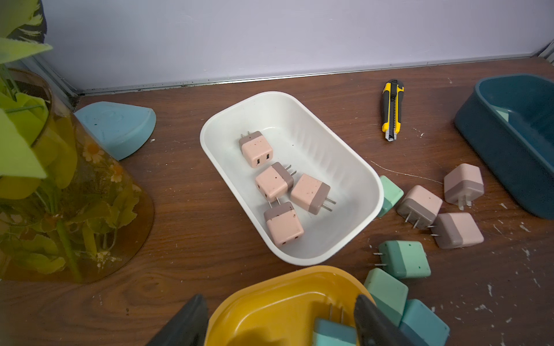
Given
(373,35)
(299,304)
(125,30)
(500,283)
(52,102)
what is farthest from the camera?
(373,35)

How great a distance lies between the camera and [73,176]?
18.1cm

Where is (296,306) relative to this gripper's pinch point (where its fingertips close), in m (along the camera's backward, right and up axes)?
(-0.135, 0.022, -0.080)

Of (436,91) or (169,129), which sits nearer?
(169,129)

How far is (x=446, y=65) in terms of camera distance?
48.5 cm

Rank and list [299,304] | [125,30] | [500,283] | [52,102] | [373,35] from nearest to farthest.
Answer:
[52,102], [299,304], [500,283], [125,30], [373,35]

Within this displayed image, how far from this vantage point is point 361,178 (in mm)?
260

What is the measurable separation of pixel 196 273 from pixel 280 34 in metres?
0.447

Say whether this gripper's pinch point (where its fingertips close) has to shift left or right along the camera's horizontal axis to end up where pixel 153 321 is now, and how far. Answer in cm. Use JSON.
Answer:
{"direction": "left", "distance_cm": 14.4}

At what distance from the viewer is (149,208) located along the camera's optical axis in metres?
0.279

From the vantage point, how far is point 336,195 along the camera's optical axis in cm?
30.2

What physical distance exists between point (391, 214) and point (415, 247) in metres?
0.058

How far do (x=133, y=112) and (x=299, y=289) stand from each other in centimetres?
39.5

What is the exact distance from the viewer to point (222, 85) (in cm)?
43.1

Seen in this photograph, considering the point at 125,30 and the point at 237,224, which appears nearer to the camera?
the point at 237,224

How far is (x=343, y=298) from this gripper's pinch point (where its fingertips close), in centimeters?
15.5

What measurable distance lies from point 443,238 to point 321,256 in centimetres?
18.8

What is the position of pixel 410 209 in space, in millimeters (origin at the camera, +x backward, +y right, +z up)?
(-272, 186, -28)

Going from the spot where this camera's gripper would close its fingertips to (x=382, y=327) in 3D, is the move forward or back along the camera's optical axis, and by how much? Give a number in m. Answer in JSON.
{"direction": "back", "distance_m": 0.026}

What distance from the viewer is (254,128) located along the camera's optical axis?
1.156ft

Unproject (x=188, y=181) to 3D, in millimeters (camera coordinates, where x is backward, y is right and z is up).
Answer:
(-313, -143, 10)

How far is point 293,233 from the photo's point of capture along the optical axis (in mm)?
251

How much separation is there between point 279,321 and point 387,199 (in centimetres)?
20.8

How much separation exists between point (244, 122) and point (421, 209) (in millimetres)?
294

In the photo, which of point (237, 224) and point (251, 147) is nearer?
point (237, 224)

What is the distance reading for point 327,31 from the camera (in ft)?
1.364

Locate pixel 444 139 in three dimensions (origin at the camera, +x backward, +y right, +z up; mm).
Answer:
(-367, 317, 87)
